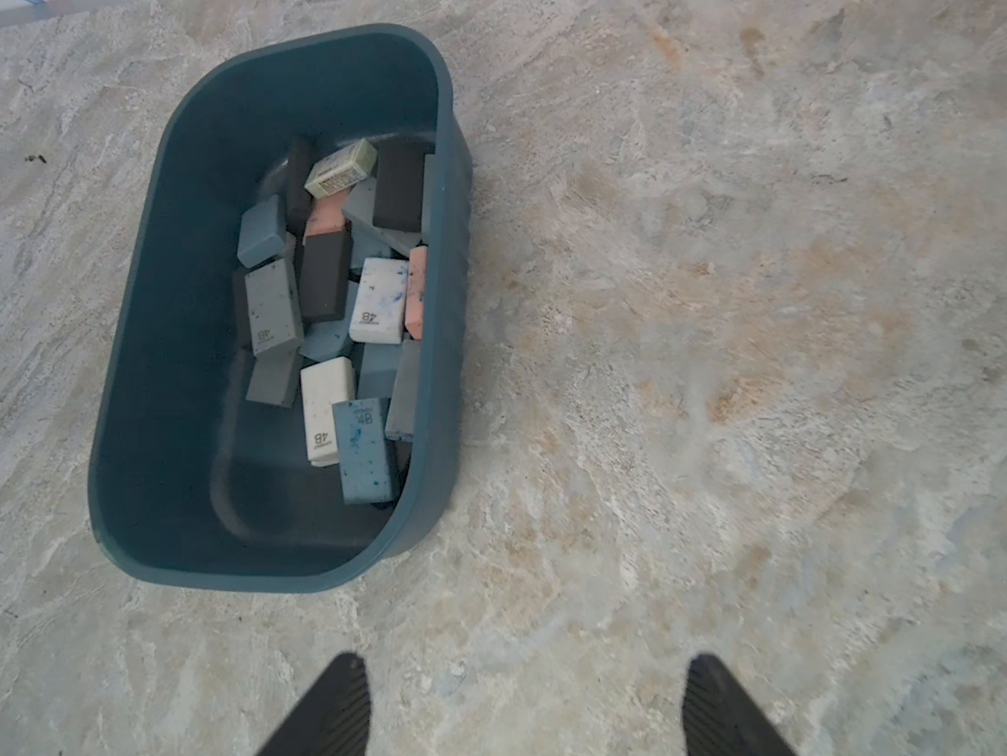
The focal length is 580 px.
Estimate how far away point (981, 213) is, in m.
0.251
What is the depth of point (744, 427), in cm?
25.3
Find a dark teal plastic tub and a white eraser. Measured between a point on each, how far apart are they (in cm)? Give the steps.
Dark teal plastic tub: at (214, 510), depth ≈ 30.1 cm
White eraser: at (380, 308), depth ≈ 29.2 cm
Difference in the image plane ≈ 13.0 cm
Depth difference = 30.1 − 29.2 = 0.9 cm
Straight-line distance = √(difference in the image plane² + depth difference²) = √(13.0² + 0.9²) = 13.0 cm
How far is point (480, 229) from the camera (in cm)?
31.5
